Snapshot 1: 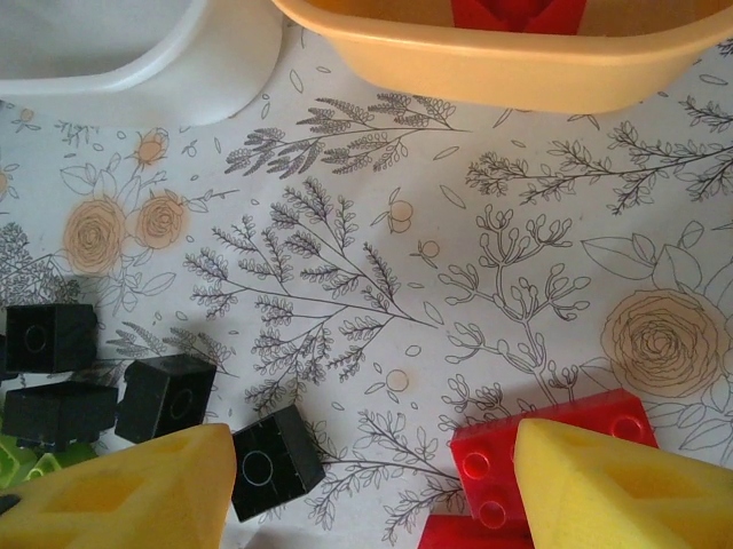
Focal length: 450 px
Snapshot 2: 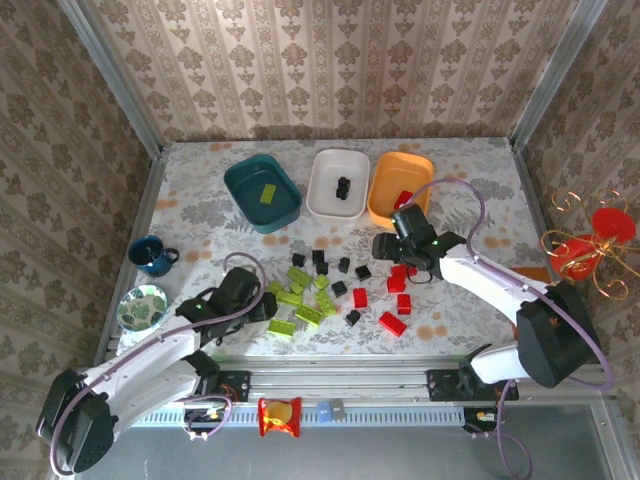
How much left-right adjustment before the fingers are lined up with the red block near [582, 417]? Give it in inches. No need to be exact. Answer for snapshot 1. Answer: 3in to the right.
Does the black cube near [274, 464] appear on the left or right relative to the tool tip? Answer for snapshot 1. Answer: Left.
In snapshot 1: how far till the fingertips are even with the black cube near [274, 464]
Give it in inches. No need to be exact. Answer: Around 2in.
